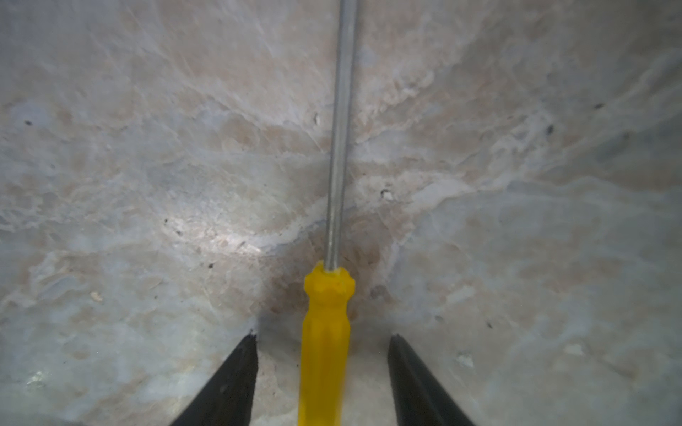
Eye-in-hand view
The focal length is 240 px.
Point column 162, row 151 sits 8.1 cm from the camera.
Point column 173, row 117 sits 7.8 cm from the camera.
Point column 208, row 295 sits 9.4 cm from the camera.
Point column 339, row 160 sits 7.8 cm from the camera.
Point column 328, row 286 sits 8.0 cm from the camera.
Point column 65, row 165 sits 8.3 cm from the camera.
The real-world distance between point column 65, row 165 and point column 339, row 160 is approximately 9.5 cm.
